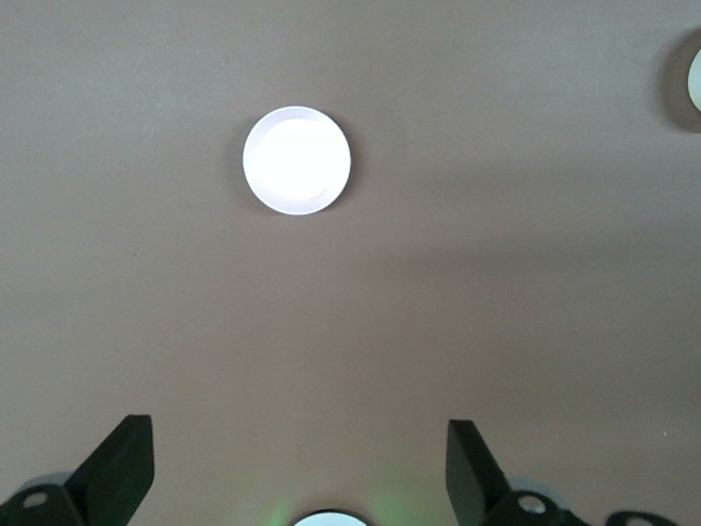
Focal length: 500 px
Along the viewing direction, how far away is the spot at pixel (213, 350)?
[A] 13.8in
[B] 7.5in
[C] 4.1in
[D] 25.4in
D

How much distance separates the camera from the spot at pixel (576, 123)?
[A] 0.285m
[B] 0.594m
B

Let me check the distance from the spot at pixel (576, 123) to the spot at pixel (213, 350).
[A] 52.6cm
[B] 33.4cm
A

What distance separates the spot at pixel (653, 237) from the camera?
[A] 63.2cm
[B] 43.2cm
A

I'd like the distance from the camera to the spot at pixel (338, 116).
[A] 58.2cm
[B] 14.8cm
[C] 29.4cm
A

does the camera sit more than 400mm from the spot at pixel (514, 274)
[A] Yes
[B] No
A

